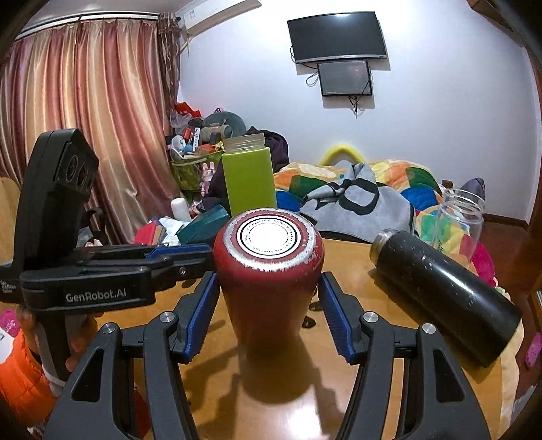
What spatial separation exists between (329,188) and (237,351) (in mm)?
540

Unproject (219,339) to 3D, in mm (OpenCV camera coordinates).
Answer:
(-47, 118, 189)

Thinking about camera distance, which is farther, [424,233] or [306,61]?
[306,61]

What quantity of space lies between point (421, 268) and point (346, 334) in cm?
15.7

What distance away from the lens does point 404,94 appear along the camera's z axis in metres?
1.103

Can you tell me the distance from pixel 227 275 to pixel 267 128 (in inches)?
75.32

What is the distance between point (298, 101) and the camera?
5.030ft

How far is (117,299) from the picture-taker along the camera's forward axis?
0.250 ft

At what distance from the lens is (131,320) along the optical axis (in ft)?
0.701

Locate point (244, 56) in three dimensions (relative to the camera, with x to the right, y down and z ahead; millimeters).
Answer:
(-198, -1560, 1471)

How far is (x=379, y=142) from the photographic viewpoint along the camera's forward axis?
4.617 feet

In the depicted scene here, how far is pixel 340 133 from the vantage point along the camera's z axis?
1525 millimetres

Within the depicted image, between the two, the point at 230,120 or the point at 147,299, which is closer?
the point at 147,299

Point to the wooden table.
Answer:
(397,390)

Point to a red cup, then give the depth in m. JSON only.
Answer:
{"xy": [268, 270], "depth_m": 0.091}

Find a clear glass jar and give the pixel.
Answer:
(461, 220)

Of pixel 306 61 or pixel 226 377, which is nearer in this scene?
pixel 226 377

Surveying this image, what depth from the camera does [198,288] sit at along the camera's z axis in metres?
0.098

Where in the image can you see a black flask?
(447, 298)

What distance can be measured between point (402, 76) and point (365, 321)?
1808 mm

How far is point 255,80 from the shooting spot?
1573 mm
